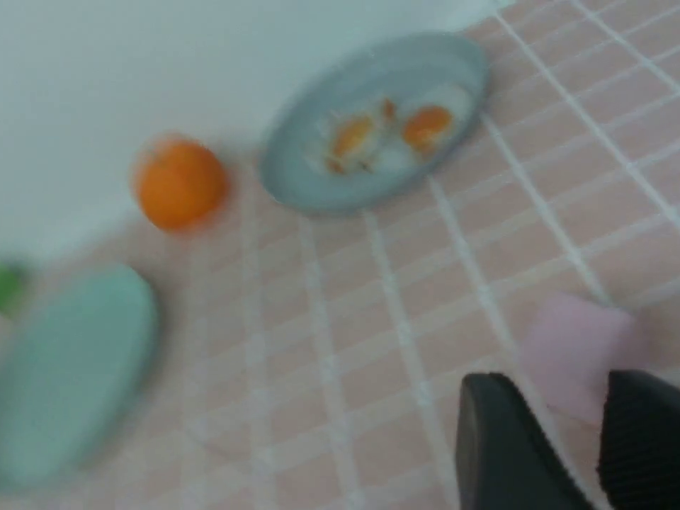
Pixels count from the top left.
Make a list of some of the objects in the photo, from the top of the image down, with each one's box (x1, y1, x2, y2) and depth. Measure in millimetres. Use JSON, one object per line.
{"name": "gray plate", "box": [259, 33, 489, 213], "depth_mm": 512}
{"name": "fried egg", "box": [402, 83, 475, 161], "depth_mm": 444}
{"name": "fried egg", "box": [308, 98, 397, 174], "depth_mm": 468}
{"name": "orange fruit", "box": [131, 137, 229, 232], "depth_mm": 510}
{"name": "pink block", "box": [520, 293, 649, 425], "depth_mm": 247}

